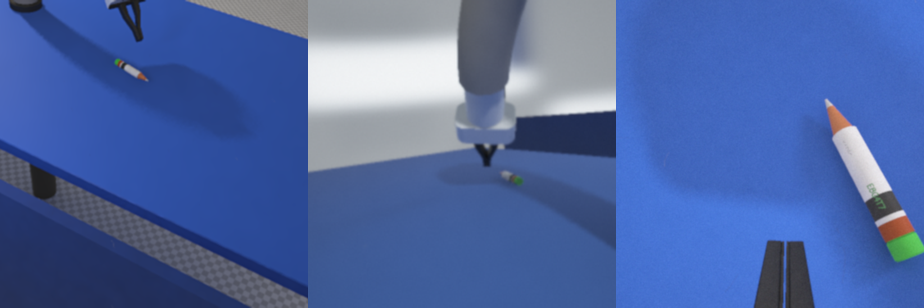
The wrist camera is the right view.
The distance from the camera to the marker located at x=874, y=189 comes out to 15.1 cm.
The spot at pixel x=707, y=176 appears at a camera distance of 18.7 cm.
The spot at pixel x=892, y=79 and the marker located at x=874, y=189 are 9.0 cm apart.
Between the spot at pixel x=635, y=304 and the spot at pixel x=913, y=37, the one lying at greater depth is the spot at pixel x=913, y=37.
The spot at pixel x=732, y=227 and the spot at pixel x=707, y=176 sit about 3.9 cm from each other.
